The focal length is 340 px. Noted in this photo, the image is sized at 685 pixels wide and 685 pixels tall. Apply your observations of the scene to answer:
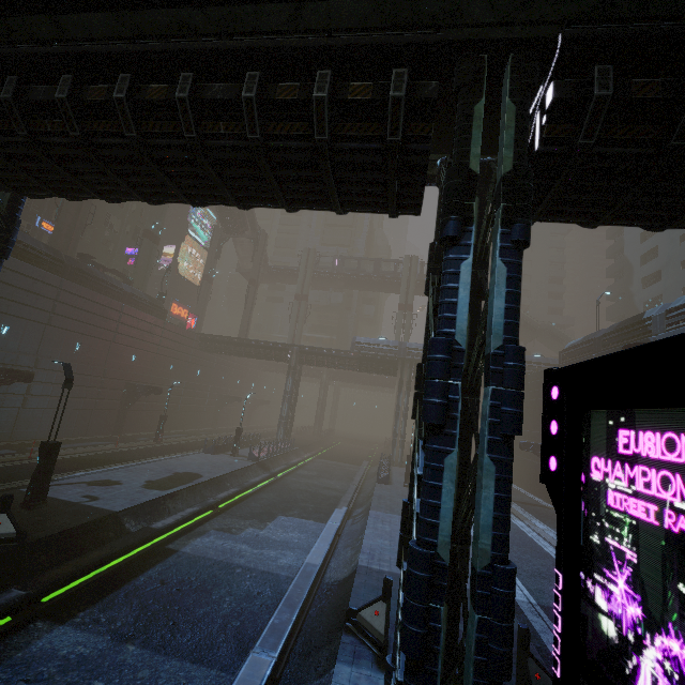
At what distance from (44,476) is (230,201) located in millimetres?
13209

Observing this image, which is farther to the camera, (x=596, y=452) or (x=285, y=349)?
(x=285, y=349)

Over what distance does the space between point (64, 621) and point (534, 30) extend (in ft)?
55.3

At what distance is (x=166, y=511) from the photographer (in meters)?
16.6

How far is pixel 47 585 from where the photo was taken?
9281mm

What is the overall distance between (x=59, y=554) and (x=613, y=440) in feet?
51.4

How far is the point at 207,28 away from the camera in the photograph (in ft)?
21.5

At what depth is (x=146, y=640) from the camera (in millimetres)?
8812

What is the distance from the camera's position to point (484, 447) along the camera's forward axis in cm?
489

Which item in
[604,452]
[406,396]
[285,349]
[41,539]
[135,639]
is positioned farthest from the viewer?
[285,349]

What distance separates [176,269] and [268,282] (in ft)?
51.5

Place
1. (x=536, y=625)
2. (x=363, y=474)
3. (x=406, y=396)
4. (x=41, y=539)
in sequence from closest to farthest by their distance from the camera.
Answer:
(x=536, y=625)
(x=41, y=539)
(x=363, y=474)
(x=406, y=396)

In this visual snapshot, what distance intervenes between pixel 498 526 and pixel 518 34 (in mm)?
7947

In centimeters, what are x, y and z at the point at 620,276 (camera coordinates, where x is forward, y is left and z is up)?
(4703, -3814, 904)

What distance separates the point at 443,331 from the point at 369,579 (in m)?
10.2

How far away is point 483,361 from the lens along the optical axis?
7.25 m

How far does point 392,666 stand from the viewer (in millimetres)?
6660

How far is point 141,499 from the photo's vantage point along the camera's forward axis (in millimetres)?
15930

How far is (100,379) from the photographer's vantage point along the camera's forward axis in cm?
2981

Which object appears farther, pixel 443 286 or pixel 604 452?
pixel 443 286

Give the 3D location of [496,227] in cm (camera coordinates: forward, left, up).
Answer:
(568, -255, 191)

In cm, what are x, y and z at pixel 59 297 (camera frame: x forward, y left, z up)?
(2548, 2106, 338)

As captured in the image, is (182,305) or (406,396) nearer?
(406,396)
